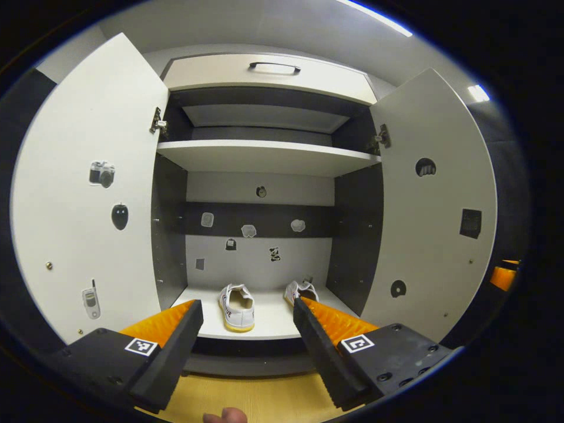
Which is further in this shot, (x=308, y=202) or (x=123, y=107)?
(x=308, y=202)

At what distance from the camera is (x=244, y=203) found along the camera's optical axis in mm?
573

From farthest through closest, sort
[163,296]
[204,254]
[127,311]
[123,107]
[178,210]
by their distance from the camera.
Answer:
[204,254], [178,210], [163,296], [127,311], [123,107]

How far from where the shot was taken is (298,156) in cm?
39.7

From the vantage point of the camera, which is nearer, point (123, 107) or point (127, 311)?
point (123, 107)

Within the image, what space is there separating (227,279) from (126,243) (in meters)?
0.426

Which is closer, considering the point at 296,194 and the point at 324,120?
the point at 324,120

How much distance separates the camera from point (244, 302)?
404 millimetres

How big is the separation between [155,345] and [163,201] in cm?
38.4

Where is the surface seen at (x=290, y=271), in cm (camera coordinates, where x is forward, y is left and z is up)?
(61.1, -3.5, -22.9)

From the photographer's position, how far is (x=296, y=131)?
23.04 inches

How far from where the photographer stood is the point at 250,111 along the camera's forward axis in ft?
1.452

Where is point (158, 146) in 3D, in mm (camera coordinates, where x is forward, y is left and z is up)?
(291, 237, 150)

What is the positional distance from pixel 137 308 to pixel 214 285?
0.376m

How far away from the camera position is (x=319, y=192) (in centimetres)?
61.7

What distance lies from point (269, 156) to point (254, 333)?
1.474 feet

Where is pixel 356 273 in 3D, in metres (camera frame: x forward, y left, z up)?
(0.446, -0.205, -0.181)

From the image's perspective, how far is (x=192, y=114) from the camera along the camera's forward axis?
16.78 inches

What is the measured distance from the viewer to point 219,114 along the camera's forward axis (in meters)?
0.444

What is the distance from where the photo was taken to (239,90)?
12.64 inches

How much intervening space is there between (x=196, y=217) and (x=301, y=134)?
46.5 centimetres

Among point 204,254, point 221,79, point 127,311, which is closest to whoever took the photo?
point 127,311

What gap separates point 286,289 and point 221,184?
0.428 meters
